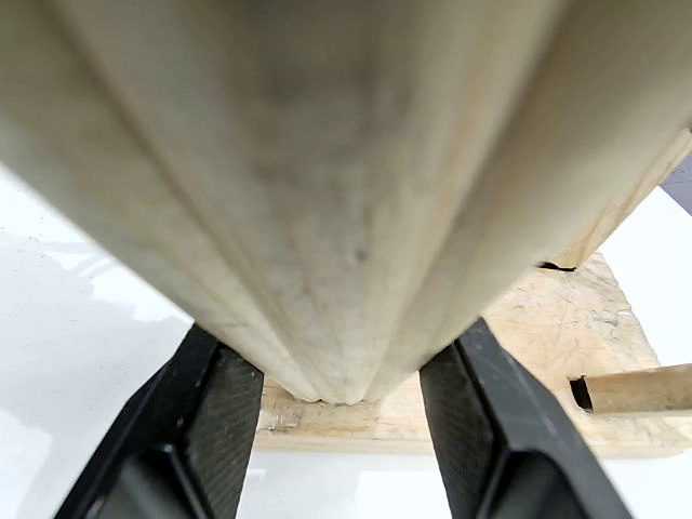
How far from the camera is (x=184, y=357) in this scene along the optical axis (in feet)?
0.206

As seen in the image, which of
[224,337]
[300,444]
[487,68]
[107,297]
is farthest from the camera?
[107,297]

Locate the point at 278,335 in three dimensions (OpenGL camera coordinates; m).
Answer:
(-0.013, -0.011, -0.066)

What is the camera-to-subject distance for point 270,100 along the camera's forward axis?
4.6 cm

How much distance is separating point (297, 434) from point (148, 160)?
8.4 cm

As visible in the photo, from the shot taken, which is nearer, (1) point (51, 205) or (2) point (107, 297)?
(1) point (51, 205)

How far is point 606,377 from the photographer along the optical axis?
0.408 feet

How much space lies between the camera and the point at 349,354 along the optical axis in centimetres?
6.8

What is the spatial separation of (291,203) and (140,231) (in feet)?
0.089

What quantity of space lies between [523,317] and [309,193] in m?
0.117

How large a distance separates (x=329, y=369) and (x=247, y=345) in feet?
0.062

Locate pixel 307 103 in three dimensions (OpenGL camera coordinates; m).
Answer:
(-0.005, 0.025, -0.047)

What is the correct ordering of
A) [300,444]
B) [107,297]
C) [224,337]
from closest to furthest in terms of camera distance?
[224,337], [300,444], [107,297]

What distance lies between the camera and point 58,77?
49mm

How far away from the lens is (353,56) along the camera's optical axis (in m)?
0.044

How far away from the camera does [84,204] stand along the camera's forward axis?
0.056 m

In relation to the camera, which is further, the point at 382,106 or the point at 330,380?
the point at 330,380

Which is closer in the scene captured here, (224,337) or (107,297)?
(224,337)

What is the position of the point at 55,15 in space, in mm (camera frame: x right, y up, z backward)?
(-41, 38, -46)

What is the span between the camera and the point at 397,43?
4.3 cm

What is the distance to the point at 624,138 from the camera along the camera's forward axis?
0.051 meters
